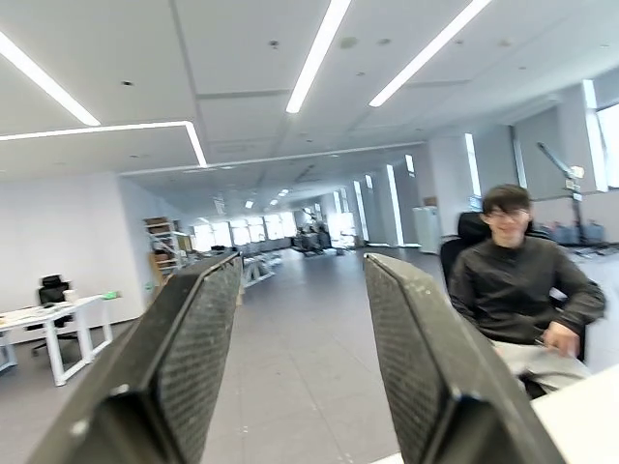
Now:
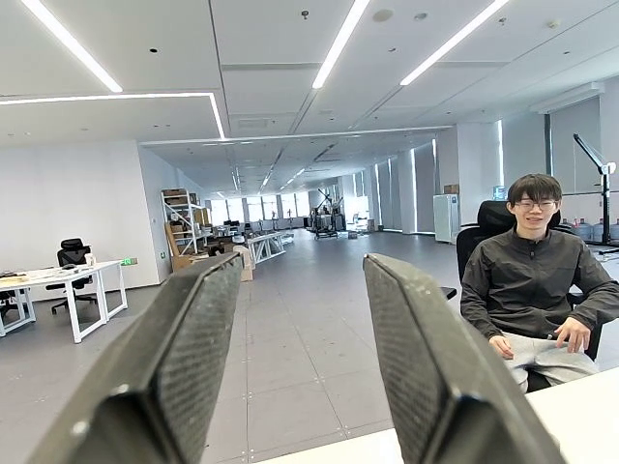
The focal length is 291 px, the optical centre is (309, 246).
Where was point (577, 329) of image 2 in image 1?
[564, 333]
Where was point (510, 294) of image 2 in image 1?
[495, 303]
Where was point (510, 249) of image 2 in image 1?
[490, 259]
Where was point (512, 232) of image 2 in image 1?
[490, 242]
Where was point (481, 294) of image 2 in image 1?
[468, 304]
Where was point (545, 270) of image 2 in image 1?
[526, 276]
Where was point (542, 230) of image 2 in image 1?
[517, 238]
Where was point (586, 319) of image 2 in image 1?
[571, 323]
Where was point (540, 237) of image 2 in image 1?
[516, 245]
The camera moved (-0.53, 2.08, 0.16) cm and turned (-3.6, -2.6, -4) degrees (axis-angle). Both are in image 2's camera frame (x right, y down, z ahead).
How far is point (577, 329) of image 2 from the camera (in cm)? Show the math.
In image 1: (564, 333)
Lens distortion: small
Corrected for the turn = (564, 333) rotated by (3.6, 2.6, 4) degrees = (577, 335)
Parallax in y = 335 - 329 = 6 px, too small to triangulate
Depth by eye ≈ 96.4 cm
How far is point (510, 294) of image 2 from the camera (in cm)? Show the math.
In image 1: (495, 303)
Lens distortion: small
Corrected for the turn = (495, 303) rotated by (3.6, 2.6, 4) degrees = (508, 299)
Parallax in y = 299 - 294 = 5 px, too small to triangulate
Depth by eye ≈ 120.5 cm
